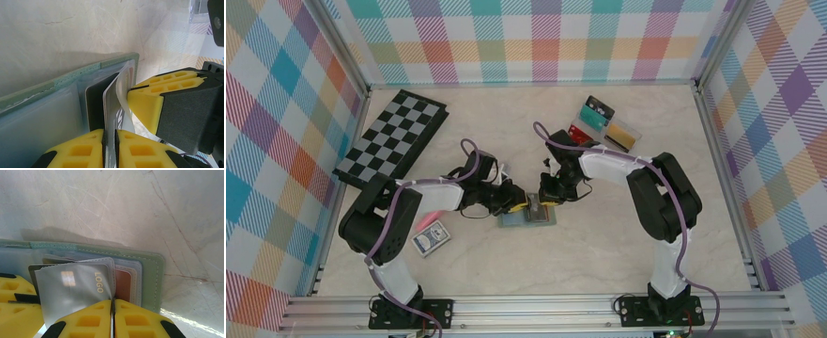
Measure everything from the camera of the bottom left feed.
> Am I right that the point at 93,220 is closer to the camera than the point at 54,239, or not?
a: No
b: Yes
b
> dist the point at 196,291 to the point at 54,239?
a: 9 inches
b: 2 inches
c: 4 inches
c
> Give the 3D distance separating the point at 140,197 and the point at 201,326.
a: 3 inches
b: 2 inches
a
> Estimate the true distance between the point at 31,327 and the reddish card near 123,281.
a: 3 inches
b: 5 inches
a
